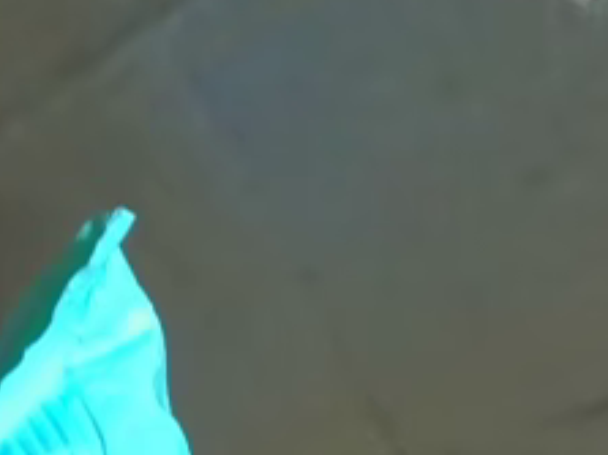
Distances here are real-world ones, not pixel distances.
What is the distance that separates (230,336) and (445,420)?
0.063 m

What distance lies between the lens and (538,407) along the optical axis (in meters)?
0.242

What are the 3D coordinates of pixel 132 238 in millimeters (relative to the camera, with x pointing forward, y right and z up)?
(234, -46, -3)

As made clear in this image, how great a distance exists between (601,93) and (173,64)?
0.091 metres

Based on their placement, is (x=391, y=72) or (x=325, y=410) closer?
(x=391, y=72)

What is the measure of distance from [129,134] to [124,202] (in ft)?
0.066

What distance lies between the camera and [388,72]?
0.199 m

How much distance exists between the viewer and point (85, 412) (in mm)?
77

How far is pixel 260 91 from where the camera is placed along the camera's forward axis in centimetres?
20.6

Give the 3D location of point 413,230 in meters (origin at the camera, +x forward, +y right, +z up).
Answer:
(0.219, 0.025, -0.001)

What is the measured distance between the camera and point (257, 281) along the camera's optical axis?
0.235 metres

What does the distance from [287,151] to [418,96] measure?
33mm

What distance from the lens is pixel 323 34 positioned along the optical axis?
197 millimetres

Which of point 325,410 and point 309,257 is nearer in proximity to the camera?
point 309,257

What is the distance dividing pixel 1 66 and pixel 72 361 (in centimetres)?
15.4

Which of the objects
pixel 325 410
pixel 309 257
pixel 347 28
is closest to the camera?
pixel 347 28

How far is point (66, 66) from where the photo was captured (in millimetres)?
210

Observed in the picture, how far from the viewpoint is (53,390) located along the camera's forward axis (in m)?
0.077

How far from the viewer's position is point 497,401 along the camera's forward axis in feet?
0.797

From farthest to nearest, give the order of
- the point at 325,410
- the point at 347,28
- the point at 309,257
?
the point at 325,410 > the point at 309,257 > the point at 347,28

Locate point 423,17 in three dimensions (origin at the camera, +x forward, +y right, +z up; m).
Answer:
(0.192, 0.024, 0.043)

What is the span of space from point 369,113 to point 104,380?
0.442 feet

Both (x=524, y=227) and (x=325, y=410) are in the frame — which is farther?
(x=325, y=410)
